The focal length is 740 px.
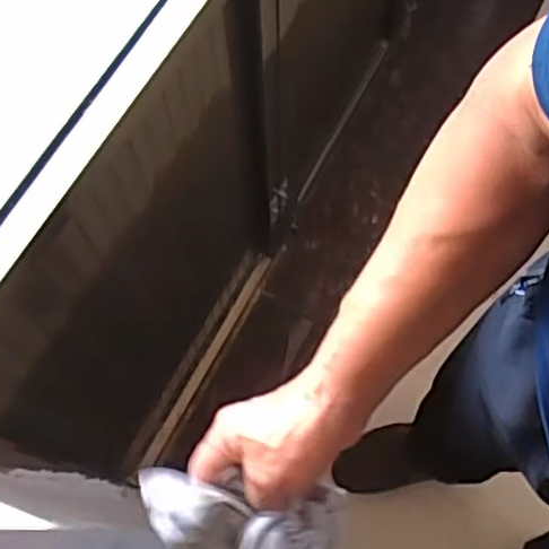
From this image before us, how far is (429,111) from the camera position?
1.64 meters

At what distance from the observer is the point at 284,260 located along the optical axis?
1.42 m

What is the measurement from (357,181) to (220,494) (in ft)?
3.38

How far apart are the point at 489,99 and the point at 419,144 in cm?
124.4

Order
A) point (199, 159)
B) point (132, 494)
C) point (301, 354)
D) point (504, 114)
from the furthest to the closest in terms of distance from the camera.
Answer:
point (301, 354) → point (199, 159) → point (132, 494) → point (504, 114)

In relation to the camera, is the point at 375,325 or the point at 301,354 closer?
the point at 375,325

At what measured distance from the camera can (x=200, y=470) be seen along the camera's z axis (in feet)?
1.77

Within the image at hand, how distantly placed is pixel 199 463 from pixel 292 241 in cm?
91.5

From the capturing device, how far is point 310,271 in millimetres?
1437

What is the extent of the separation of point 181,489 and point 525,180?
1.036 feet

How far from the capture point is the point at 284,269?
1420mm

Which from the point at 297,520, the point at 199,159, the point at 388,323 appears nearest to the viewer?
the point at 388,323

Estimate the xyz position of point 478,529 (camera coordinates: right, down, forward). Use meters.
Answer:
(0.348, 0.432, 1.285)

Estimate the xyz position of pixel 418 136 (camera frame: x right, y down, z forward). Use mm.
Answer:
(320, -307, 1614)

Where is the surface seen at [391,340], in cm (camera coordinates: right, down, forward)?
(7.3, 4.1, 46.4)

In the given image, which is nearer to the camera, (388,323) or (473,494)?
(388,323)

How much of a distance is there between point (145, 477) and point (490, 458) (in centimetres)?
46.7

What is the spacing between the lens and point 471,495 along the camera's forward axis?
1.24 m

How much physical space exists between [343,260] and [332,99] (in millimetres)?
382

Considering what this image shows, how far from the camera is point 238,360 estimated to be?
1.49 meters

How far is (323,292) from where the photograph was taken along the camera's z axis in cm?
144.7

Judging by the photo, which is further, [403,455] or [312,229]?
[312,229]

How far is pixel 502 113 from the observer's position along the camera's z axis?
0.40 meters
